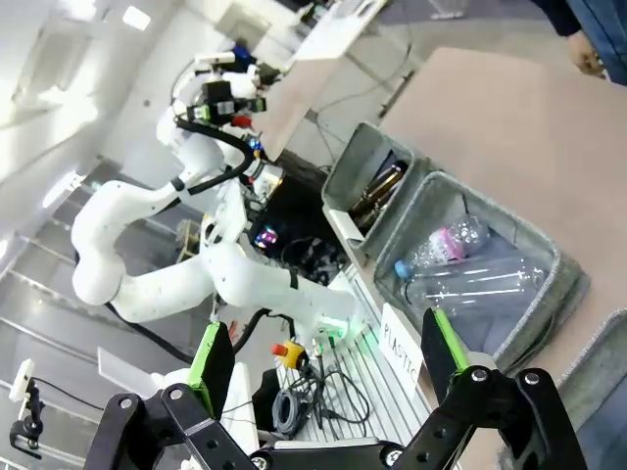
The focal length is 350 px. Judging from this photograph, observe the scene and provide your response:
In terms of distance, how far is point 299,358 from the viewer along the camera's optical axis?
1.032m

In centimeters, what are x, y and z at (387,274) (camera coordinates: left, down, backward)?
(-12.8, 5.6, -61.2)

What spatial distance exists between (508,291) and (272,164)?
60.35 inches

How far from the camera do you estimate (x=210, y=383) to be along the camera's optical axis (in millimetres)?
115

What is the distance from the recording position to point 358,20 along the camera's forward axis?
1648 mm

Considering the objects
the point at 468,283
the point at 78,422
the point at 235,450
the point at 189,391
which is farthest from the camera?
the point at 78,422

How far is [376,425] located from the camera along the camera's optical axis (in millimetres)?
725

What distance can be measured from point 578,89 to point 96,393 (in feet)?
11.242

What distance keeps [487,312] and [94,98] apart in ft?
13.527

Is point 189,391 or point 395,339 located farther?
point 395,339

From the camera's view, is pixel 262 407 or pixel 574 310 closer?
pixel 574 310

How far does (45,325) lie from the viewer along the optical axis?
2457mm

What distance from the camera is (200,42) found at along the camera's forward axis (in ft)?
14.131

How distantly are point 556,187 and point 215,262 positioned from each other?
0.700 meters

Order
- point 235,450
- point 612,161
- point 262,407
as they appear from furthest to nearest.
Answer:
1. point 262,407
2. point 612,161
3. point 235,450

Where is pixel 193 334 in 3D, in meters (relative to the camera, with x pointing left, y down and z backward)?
(1.262, 0.972, -3.552)

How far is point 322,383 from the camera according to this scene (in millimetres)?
909

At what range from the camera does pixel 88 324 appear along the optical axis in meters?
2.853

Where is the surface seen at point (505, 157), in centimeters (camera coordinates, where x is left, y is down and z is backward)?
(-33.9, -15.0, -56.1)

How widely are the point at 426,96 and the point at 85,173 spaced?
4848 mm

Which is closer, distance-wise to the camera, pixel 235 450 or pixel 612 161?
pixel 235 450

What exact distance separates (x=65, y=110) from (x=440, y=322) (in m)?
3.594

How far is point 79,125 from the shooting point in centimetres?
310.3
